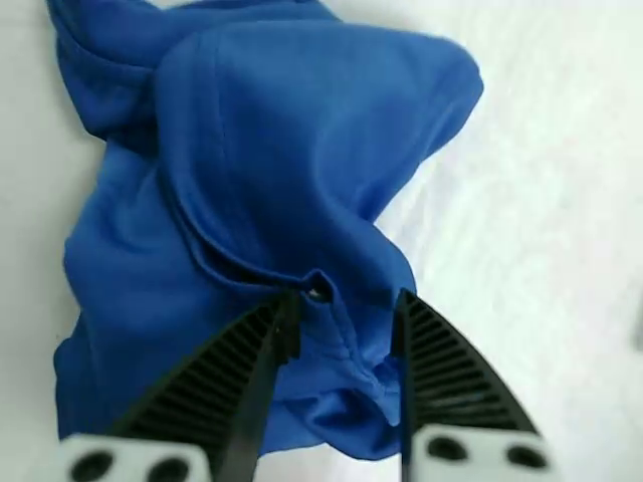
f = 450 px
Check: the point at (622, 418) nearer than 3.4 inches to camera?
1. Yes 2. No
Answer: 2
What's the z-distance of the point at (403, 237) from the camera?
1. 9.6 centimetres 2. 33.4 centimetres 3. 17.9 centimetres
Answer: 3
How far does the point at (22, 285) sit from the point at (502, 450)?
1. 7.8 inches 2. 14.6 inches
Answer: 1
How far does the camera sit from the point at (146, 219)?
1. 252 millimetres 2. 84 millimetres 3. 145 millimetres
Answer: 3
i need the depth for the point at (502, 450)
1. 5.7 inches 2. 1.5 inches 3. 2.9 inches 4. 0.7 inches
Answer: 3
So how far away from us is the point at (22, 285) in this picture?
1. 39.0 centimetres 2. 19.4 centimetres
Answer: 2
